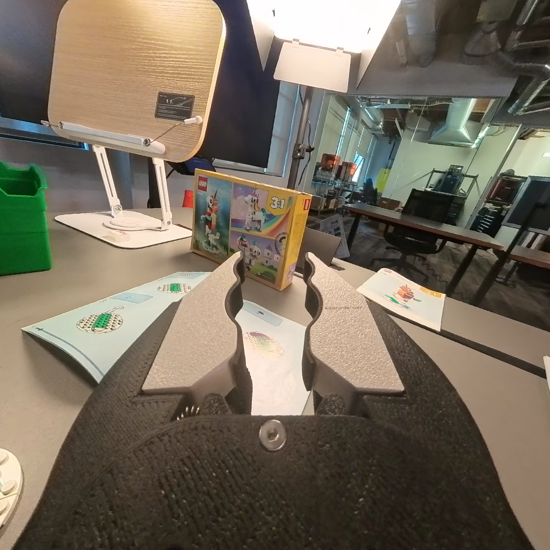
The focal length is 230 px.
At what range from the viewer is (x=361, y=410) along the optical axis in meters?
0.063

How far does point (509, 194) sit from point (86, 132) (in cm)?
672.7

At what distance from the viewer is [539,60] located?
9.817 feet

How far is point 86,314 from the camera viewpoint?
8.60 inches

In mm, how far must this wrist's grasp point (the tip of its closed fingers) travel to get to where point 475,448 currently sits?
123

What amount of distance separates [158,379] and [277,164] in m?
5.311

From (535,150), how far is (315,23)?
20.760 feet

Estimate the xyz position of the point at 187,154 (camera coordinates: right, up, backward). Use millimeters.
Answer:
(-141, 193, -371)

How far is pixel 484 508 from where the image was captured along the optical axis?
0.141 ft

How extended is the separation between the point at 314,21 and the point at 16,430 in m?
0.718

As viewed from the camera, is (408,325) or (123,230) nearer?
(408,325)

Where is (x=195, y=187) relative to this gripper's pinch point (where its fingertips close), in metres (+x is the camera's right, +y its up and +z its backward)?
(-0.130, 0.130, -0.225)

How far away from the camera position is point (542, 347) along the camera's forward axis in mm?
334

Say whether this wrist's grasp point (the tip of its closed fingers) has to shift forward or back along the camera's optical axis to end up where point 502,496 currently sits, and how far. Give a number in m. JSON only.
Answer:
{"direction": "back", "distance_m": 0.109}

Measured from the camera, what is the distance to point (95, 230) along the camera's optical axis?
0.427 m

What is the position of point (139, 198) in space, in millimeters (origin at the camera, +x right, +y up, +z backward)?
(-1452, 827, -2481)

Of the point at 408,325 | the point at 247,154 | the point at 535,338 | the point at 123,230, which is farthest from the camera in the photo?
the point at 247,154

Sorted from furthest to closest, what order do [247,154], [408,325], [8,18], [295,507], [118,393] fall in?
[247,154] > [8,18] > [408,325] > [118,393] > [295,507]

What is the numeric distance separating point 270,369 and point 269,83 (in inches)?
90.71

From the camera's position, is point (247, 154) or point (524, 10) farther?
point (524, 10)

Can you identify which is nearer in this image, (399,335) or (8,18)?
(399,335)

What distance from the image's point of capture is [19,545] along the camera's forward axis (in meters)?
0.040

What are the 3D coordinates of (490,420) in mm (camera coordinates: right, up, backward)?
(190, -129, -203)

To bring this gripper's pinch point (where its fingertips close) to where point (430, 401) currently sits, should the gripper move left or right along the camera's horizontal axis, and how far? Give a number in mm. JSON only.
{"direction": "right", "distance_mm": 41}

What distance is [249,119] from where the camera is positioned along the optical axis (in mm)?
1832

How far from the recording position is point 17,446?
130 millimetres

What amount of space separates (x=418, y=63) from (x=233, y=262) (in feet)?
17.717
